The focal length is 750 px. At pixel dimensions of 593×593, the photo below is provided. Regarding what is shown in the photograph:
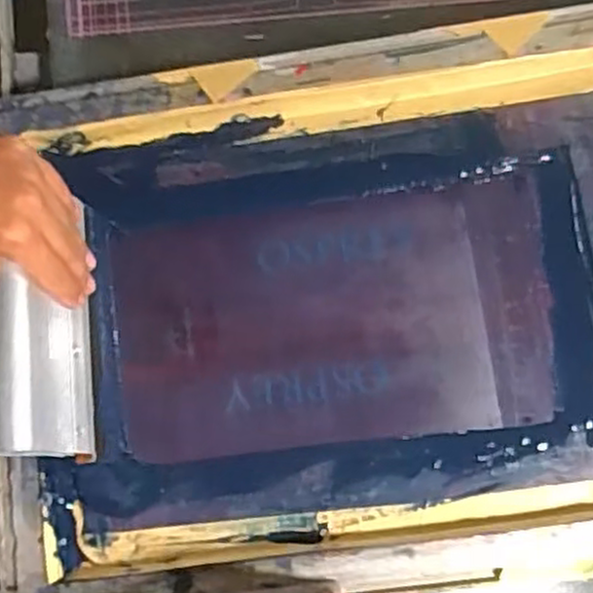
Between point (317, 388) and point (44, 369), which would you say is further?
point (317, 388)

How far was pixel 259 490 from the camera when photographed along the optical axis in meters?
0.565

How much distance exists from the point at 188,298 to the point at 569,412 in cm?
30.6

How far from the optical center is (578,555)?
1.689 ft

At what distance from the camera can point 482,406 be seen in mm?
566

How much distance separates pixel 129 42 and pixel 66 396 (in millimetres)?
332

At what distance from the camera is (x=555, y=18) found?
1.966ft

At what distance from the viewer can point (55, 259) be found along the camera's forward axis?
1.596ft

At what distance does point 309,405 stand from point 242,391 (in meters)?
0.053

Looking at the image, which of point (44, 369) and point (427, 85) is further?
point (427, 85)

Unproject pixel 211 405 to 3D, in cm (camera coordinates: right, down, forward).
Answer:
(-6.6, 8.5, 57.8)

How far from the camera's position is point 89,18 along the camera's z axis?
66.3 centimetres

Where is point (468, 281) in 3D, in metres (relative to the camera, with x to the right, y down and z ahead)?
(0.134, -0.010, 0.584)

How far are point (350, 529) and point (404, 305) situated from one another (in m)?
0.177

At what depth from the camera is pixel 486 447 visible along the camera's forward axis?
0.560 meters

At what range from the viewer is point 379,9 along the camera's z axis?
26.82 inches

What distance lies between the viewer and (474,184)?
0.602 meters

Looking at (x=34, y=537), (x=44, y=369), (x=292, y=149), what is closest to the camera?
(x=44, y=369)

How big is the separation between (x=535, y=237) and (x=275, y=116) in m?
0.229

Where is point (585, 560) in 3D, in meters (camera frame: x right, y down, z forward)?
(0.202, 0.185, 0.515)

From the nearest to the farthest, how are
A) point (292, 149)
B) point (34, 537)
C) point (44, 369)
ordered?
point (44, 369), point (34, 537), point (292, 149)

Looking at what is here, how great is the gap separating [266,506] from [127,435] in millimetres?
119
